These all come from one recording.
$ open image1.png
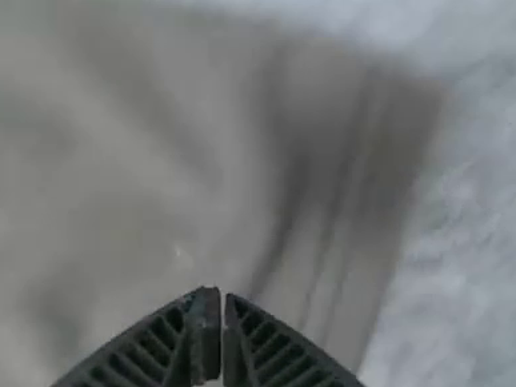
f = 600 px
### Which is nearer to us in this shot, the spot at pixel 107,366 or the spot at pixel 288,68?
the spot at pixel 107,366

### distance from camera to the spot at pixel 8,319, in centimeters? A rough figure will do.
17 cm

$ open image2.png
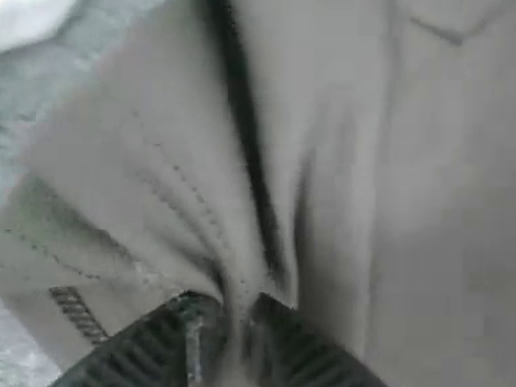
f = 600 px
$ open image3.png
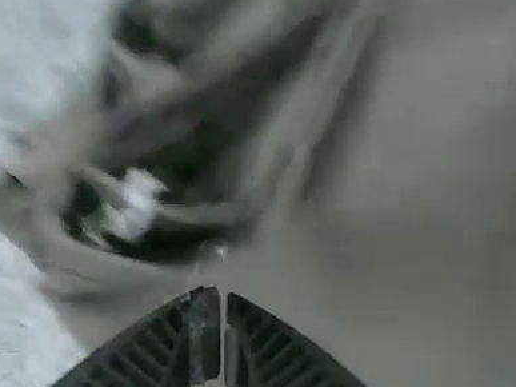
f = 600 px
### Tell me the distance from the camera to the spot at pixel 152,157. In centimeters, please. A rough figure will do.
17 cm

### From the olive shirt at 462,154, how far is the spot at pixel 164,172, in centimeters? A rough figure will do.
9 cm

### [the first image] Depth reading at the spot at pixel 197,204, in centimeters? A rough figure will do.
16 cm

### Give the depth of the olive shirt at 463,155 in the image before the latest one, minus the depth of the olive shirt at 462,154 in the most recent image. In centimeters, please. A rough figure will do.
-5 cm

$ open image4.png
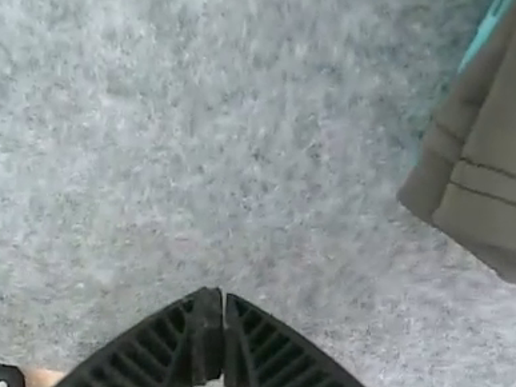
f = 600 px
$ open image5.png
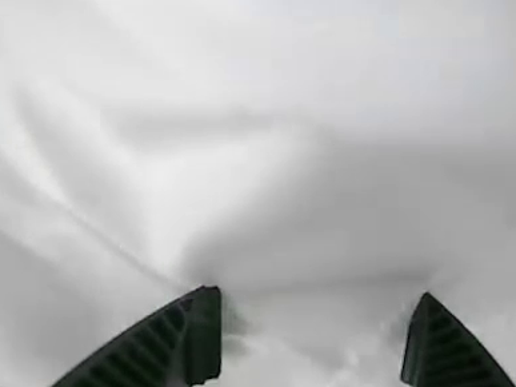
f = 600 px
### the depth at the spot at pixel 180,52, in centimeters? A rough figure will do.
12 cm

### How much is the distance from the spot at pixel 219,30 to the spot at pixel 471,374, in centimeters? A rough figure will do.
8 cm

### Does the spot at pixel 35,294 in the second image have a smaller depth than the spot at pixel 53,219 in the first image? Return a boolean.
true

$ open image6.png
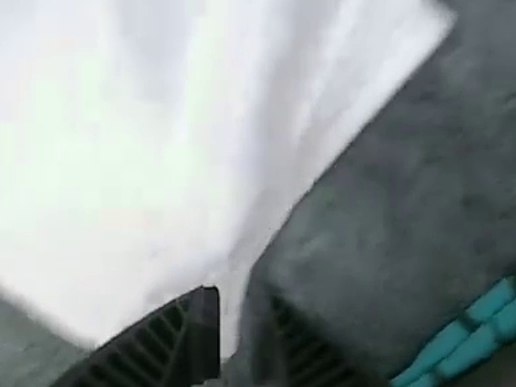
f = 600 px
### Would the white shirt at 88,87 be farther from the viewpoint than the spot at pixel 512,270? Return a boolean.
false

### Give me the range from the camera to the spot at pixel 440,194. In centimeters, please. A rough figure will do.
19 cm

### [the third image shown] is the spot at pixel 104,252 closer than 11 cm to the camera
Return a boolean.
false

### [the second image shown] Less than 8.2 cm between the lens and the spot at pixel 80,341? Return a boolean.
false

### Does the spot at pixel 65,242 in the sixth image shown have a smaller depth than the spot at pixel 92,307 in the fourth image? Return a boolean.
true

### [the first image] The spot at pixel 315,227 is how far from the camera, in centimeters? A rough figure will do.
17 cm

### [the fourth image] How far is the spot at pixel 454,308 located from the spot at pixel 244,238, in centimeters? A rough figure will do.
9 cm

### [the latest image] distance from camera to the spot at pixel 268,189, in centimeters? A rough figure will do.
19 cm

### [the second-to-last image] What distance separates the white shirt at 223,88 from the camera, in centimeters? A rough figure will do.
12 cm

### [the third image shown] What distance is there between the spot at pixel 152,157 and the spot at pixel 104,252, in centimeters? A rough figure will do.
3 cm

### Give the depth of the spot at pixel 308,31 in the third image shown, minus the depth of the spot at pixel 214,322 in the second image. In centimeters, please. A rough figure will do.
4 cm

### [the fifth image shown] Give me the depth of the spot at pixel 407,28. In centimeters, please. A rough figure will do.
11 cm

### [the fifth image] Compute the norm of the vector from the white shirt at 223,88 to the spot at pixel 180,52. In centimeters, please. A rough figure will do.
1 cm

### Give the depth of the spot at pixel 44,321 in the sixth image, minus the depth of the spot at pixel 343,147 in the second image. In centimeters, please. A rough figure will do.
8 cm

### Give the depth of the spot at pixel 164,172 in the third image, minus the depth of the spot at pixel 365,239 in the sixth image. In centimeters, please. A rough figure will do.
-3 cm

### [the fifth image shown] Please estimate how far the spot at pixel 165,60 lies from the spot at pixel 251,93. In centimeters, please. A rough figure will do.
2 cm

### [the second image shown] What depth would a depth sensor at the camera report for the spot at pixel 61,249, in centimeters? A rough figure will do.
13 cm

